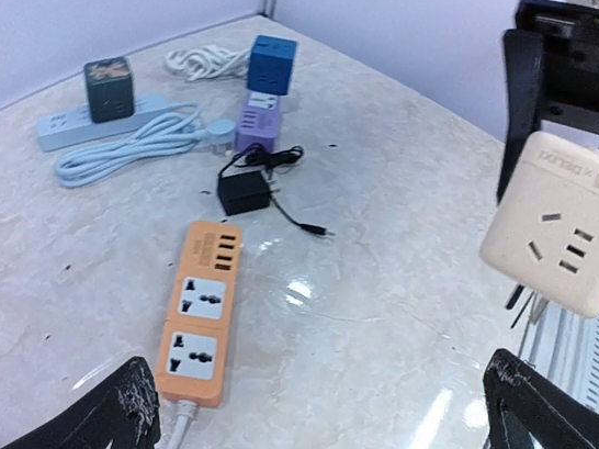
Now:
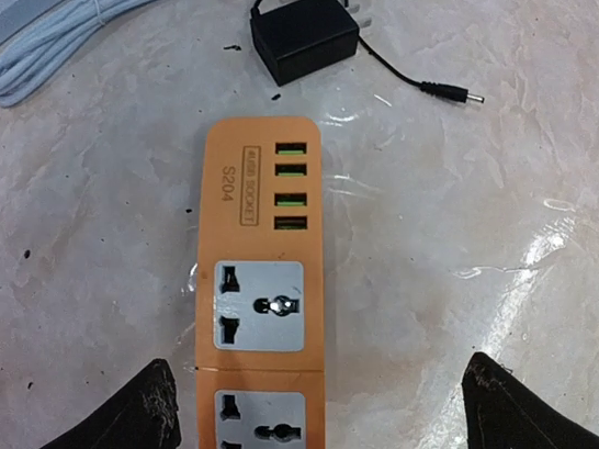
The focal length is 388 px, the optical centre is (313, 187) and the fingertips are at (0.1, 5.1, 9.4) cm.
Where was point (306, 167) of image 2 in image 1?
[234, 246]
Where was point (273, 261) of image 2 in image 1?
[212, 280]
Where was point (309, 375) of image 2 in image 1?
[221, 331]
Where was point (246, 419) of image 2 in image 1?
[185, 348]
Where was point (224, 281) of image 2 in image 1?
[187, 285]
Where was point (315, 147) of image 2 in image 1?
[239, 239]
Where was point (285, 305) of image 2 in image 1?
[214, 299]
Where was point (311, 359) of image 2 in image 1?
[222, 324]
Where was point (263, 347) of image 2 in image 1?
[201, 315]
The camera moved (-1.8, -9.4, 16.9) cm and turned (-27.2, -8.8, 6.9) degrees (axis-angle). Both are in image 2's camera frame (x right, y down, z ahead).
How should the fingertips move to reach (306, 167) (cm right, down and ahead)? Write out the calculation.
Match in image 1: (234, 246)
Lens distortion: small
With the camera's turn undone = (234, 246) rotated by (27.2, 8.8, -6.9) degrees = (290, 63)
Parallax in y = 63 - 167 = -104 px
Pixels from centre = 63 - 187 = -124 px
Depth = (focal length · move down - pixels from centre · move ahead) / parallax = (388 · (-9.4) - (-124) · 16.9) / (-104) = (-3647.2 - (-2095.6)) / (-104) = -1551.6 / (-104) = 14.9 cm
Right of the camera = (x - centre x) · depth / focal length = (306 - 313) · 14.9 / 388 = -0.3 cm
Down from the camera = (y - centre y) · depth / focal length = (167 - 187) · 14.9 / 388 = -0.8 cm
From the fingertips = (right, down, depth) - fingertips = (-0.3, -0.8, 14.9) - (0.1, 5.1, 9.4) = (-0.4, -5.9, 5.5) cm
Would the fingertips close on that exact spot? no
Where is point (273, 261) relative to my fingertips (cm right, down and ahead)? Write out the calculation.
Match in image 1: (212, 280)
Lens distortion: small
With the camera's turn undone = (212, 280) rotated by (27.2, 8.8, -6.9) degrees = (275, 100)
Parallax in y = 100 - 261 = -161 px
Pixels from centre = 100 - 187 = -87 px
Depth = (focal length · move down - pixels from centre · move ahead) / parallax = (388 · (-9.4) - (-87) · 16.9) / (-161) = (-3647.2 - (-1470.3)) / (-161) = -2176.9 / (-161) = 13.5 cm
Right of the camera = (x - centre x) · depth / focal length = (273 - 313) · 13.5 / 388 = -1.4 cm
Down from the camera = (y - centre y) · depth / focal length = (261 - 187) · 13.5 / 388 = 2.6 cm
From the fingertips = (right, down, depth) - fingertips = (-1.4, 2.6, 13.5) - (0.1, 5.1, 9.4) = (-1.5, -2.5, 4.1) cm
Would the fingertips close on that exact spot? no
